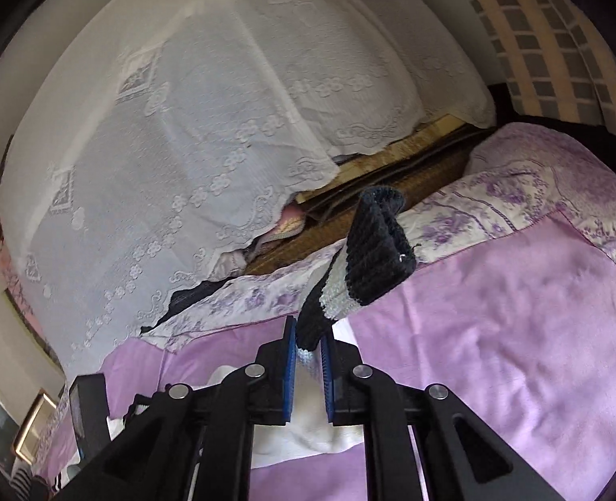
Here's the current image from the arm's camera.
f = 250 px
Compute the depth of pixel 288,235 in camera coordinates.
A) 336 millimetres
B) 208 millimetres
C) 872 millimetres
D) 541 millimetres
D) 541 millimetres
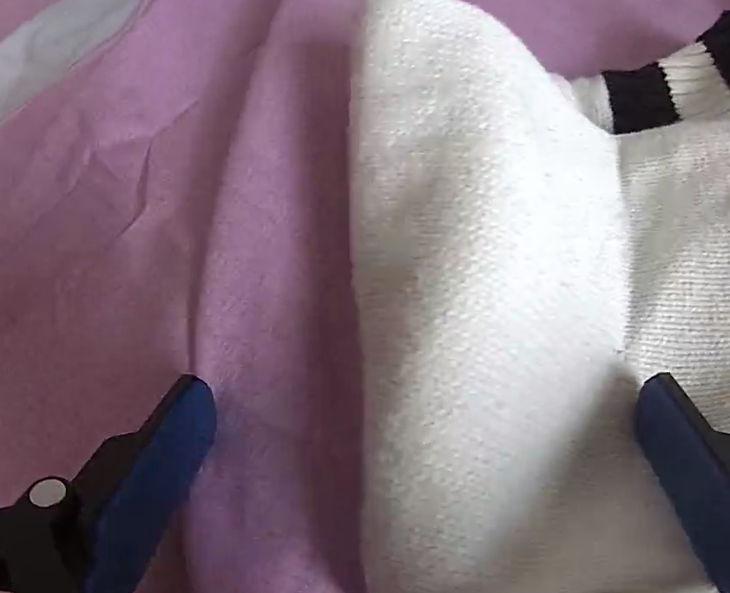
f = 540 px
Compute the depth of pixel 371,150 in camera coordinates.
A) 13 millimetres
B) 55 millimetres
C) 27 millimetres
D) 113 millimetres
D) 113 millimetres
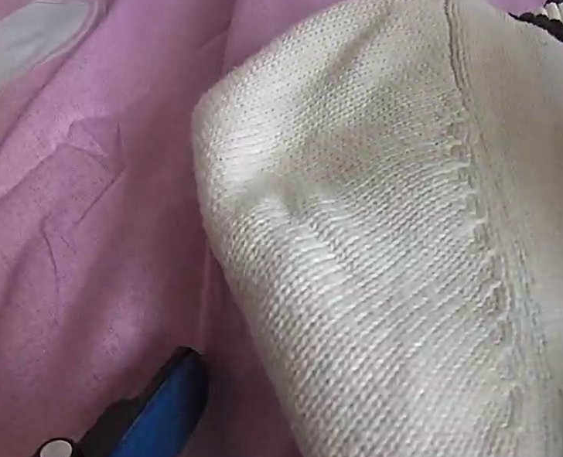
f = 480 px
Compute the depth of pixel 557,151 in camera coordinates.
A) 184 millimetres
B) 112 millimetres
B) 112 millimetres
